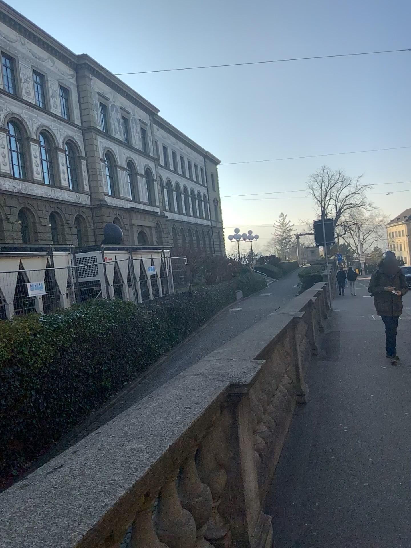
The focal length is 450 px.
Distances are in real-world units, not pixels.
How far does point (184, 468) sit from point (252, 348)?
4.49 ft

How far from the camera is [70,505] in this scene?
41.1 inches

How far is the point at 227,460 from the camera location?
2.32 m

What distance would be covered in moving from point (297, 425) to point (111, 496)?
3848 mm

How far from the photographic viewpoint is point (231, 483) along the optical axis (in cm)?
230

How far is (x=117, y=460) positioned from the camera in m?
1.28

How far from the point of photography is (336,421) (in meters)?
4.68

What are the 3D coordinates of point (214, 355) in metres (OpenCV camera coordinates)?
(0.06, 0.54, 2.82)

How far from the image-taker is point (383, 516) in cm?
287

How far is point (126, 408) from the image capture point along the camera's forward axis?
5.85ft

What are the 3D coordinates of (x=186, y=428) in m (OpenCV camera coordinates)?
(-0.07, 0.57, 1.62)

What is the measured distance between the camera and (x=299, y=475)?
3455 millimetres

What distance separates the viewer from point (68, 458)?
51.7 inches

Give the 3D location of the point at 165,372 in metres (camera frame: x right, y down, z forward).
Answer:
(-0.21, 0.56, 2.44)
